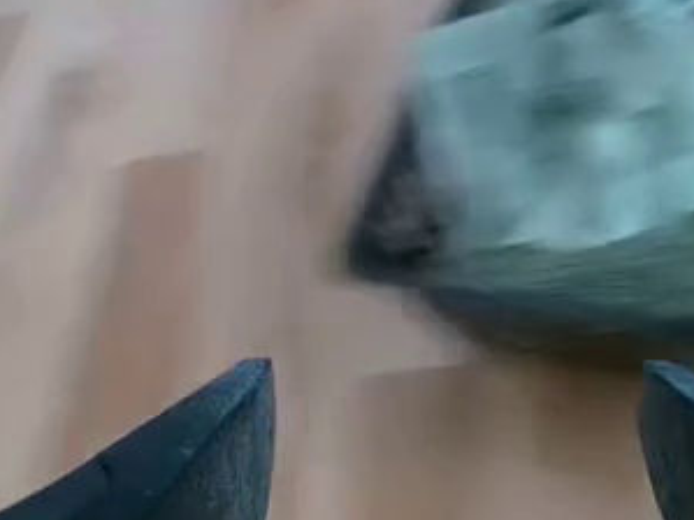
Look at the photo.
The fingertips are 0.088 metres off the table.
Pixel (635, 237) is 0.033 metres above the table.
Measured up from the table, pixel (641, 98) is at 0.043 metres.
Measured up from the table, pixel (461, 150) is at 0.048 metres.
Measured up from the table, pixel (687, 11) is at 0.053 metres.
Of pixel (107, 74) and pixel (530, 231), pixel (530, 231) is higher.
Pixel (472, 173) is 0.044 metres above the table.
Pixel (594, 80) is 0.047 metres above the table.
